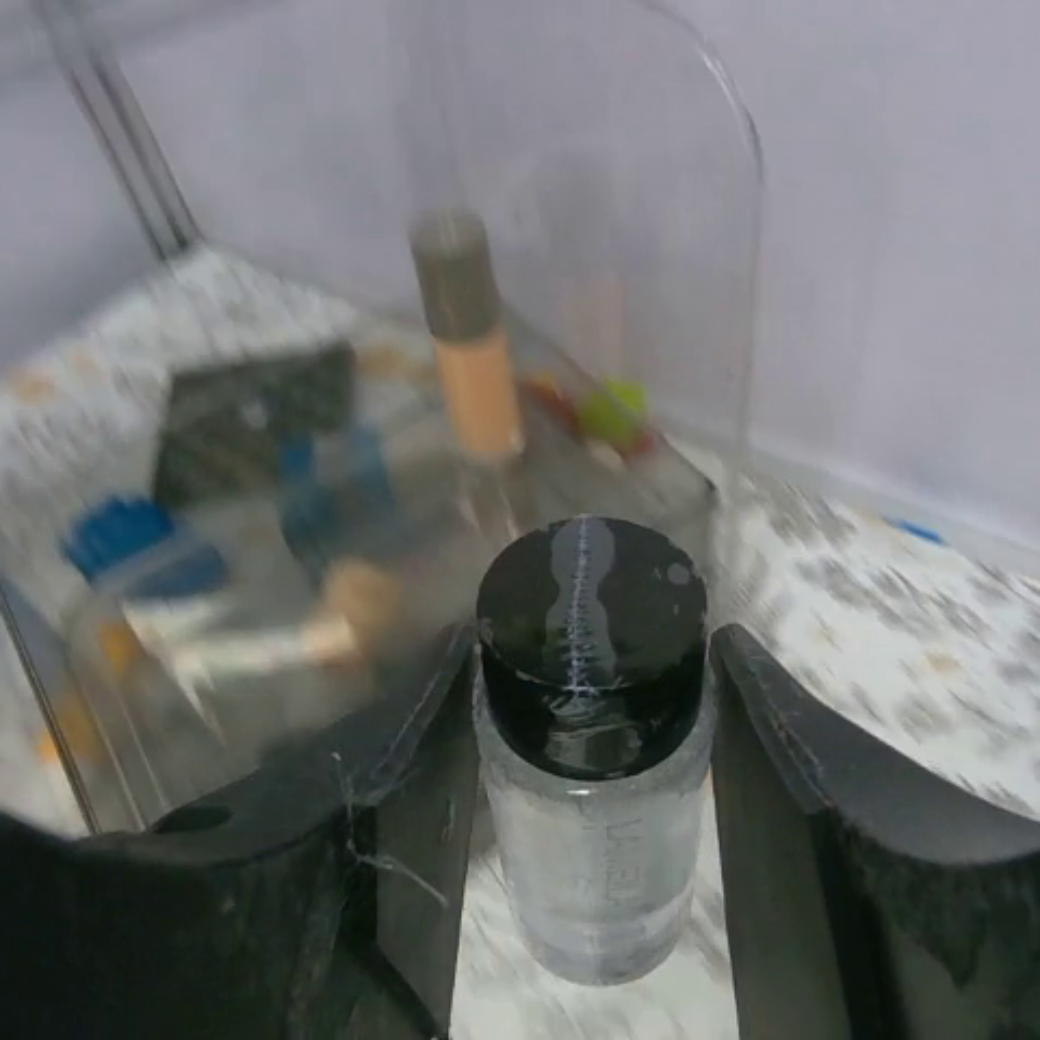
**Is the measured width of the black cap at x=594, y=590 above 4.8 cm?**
Nope.

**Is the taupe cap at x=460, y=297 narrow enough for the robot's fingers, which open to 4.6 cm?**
Yep.

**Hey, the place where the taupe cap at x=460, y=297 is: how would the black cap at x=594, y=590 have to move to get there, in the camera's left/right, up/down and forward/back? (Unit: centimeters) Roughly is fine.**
Left by 5 cm, up by 10 cm, forward by 25 cm.

